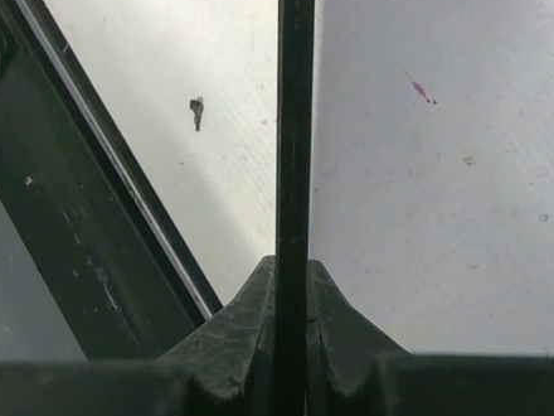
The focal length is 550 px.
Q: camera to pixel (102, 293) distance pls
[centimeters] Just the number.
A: 44.2
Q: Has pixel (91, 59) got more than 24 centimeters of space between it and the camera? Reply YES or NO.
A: YES
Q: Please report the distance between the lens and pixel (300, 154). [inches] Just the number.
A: 3.5
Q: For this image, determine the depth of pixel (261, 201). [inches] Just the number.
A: 13.3
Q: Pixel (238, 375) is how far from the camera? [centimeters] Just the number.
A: 7.4
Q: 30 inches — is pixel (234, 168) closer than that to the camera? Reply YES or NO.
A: YES
